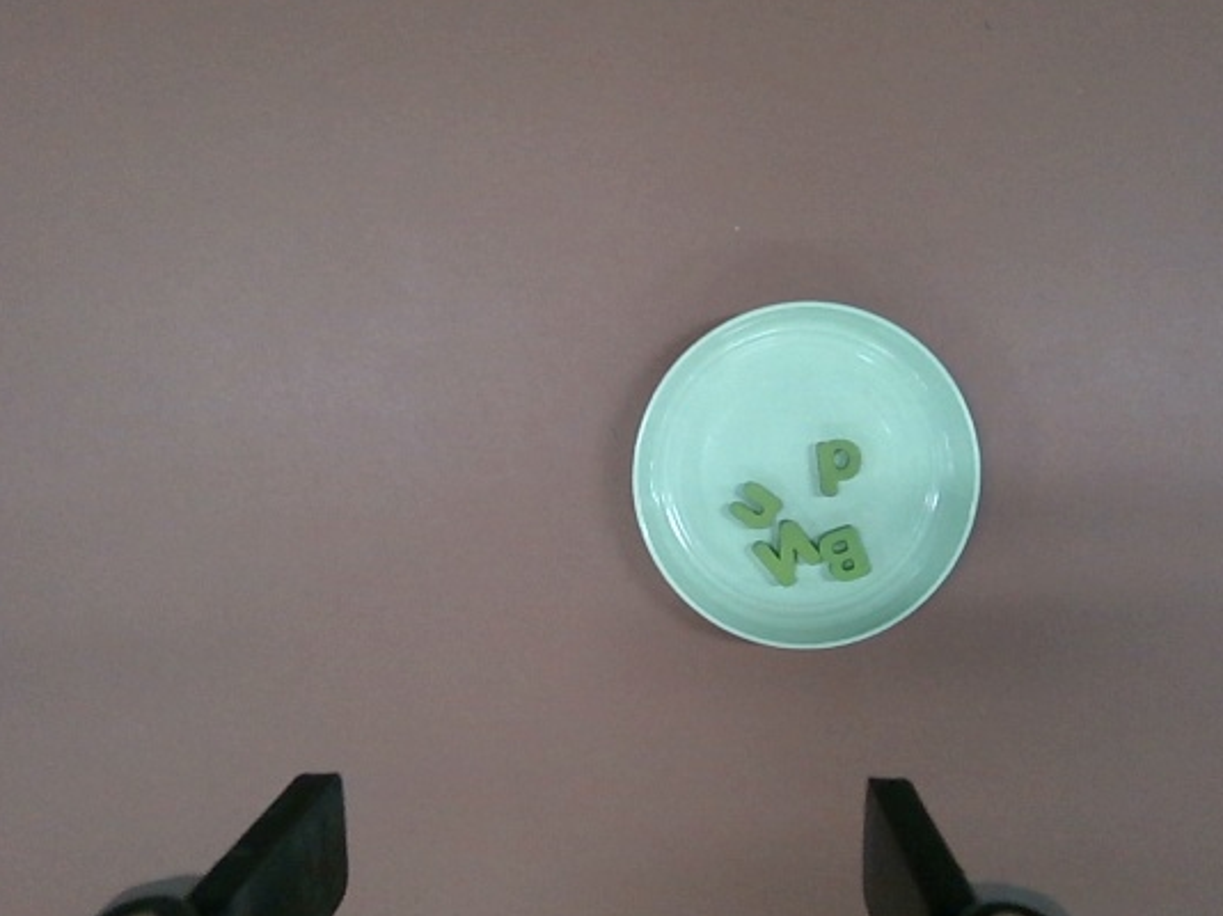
### Does a 9 cm opening suffice to grasp the green plate at (782, 381) across its width?
no

